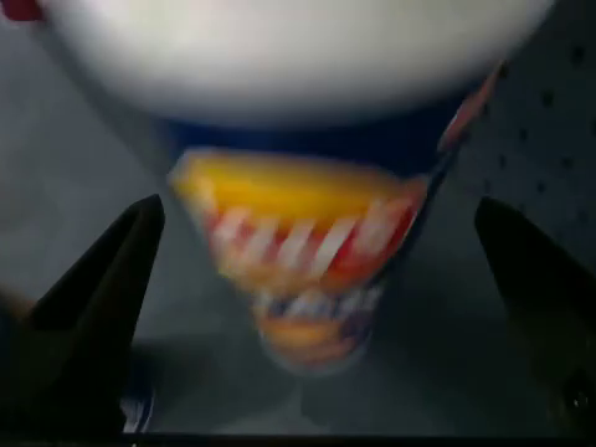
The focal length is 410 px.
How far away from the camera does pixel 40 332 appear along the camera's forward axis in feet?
0.24

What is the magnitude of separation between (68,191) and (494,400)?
0.28 metres

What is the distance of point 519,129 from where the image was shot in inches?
8.15

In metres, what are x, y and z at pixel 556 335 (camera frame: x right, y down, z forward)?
(0.052, 0.023, 0.084)

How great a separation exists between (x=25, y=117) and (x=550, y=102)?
344 mm

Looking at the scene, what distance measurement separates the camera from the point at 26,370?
0.214 ft

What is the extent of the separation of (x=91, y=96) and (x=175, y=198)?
12.7 centimetres

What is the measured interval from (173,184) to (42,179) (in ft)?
0.30

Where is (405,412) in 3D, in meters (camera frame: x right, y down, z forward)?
(0.050, 0.089, 0.193)

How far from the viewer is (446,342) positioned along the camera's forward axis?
20.9cm

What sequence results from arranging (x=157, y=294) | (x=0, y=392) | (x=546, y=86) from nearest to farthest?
(x=0, y=392) → (x=546, y=86) → (x=157, y=294)

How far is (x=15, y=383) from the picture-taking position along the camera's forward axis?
63 mm

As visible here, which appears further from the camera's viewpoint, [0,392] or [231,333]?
[231,333]

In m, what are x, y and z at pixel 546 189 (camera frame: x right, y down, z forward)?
(0.129, -0.018, 0.215)

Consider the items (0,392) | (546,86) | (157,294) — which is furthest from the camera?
(157,294)

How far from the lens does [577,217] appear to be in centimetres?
21.1

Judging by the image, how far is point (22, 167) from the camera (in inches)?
11.05

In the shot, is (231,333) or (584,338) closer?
(584,338)

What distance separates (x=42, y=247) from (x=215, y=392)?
14.2 centimetres

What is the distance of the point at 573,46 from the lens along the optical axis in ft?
0.55

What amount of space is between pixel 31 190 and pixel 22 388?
25.3cm

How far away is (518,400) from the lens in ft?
0.64
